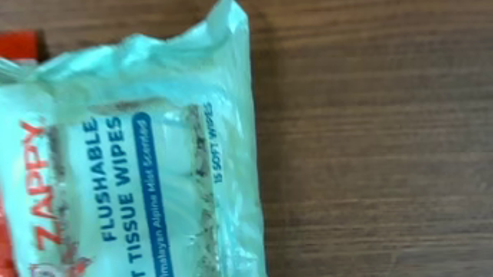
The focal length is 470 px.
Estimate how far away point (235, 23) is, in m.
0.130
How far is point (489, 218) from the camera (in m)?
0.157
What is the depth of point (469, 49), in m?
0.153
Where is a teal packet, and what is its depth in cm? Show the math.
Pixel: (121, 135)
Opposite edges: (12, 233), (258, 196)
Apparent size = sqrt((258 - 12)^2 + (233 - 196)^2) = 249 px
Physical size ≈ 6.6 cm
Distance from the camera = focal length * physical size / apparent size = 470 * 6.6 / 249 = 12.5 cm
